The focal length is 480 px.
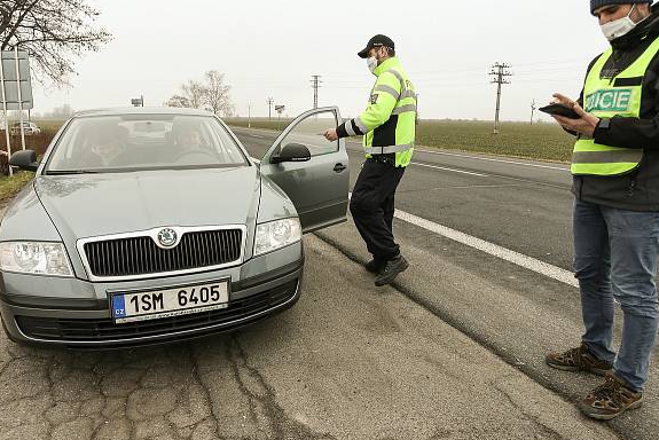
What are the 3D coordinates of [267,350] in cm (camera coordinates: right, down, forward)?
(-38, 80, 297)

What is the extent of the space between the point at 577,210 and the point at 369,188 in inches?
66.9

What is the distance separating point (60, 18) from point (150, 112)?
71.7 ft

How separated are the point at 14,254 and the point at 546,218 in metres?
6.13

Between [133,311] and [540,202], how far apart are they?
6891mm

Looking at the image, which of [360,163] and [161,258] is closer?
[161,258]

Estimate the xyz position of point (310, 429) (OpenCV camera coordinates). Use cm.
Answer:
(-9, 96, 225)

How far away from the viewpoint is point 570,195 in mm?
8225

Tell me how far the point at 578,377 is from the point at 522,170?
35.6ft

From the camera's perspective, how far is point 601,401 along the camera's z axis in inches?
93.2

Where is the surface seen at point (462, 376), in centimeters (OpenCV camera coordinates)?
(72, 85, 267)

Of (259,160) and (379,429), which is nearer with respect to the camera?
(379,429)

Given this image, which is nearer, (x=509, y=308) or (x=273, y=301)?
(x=273, y=301)

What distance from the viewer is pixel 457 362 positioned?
2811 millimetres

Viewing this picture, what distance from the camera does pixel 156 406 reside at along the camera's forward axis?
95.3 inches

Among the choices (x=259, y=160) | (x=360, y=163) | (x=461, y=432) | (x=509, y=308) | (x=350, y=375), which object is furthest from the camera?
(x=360, y=163)

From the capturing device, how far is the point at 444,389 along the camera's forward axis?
255 centimetres

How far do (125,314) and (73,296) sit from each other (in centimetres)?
27

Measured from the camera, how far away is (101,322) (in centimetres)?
244

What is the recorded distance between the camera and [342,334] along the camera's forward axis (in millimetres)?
3198

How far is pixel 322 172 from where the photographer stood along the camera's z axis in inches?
177

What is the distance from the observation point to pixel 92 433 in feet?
7.27

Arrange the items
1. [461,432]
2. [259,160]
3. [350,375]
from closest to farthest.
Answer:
[461,432], [350,375], [259,160]
